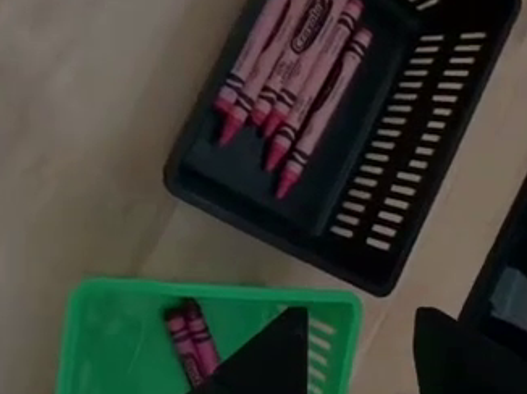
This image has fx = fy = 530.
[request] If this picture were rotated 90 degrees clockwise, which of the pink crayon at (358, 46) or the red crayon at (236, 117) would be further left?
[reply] the red crayon
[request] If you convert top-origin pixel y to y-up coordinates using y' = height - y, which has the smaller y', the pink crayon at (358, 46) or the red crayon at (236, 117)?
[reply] the red crayon
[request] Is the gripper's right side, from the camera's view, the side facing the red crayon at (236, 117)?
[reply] no
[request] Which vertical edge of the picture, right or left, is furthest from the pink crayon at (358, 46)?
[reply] left
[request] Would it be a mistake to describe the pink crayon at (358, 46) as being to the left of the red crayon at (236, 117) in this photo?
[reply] yes
